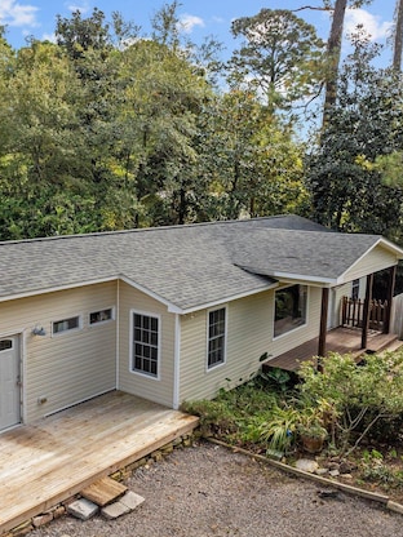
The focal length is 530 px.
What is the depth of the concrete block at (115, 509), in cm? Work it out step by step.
Endpoints: (103, 516), (126, 505)
Actual size ≈ 36.5 cm
Size in the image = sqrt((126 - 103)^2 + (516 - 505)^2) = 25 px
Distance = focal length * actual size / size in the image = 530 * 36.5 / 25 = 773.8 cm
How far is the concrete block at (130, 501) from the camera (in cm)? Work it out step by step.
Endpoints: (124, 495), (141, 505)
Actual size ≈ 29.8 cm
Size in the image = sqrt((141 - 124)^2 + (505 - 495)^2) = 20 px
Distance = focal length * actual size / size in the image = 530 * 29.8 / 20 = 789.7 cm
